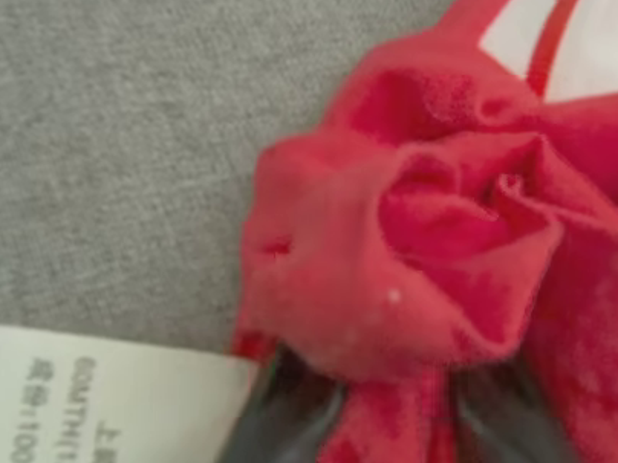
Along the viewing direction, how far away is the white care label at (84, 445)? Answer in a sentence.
The white care label at (84, 445) lies at roughly 9.1 cm from the camera.
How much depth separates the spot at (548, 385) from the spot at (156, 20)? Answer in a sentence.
Behind the spot at (548, 385), at a greater camera distance, sits the spot at (156, 20), by 3.9 cm.
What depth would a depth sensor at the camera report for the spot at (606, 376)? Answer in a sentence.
In this image, the depth of the spot at (606, 376) is roughly 7.7 cm.
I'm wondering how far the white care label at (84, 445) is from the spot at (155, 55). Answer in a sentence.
In the real scene, the spot at (155, 55) and the white care label at (84, 445) are separated by 5.9 cm, point to point.
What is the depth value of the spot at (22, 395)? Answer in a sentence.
The camera sees the spot at (22, 395) at a depth of 9.2 cm.
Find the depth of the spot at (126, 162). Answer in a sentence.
Relative to the camera, the spot at (126, 162) sits at a depth of 10.8 cm.
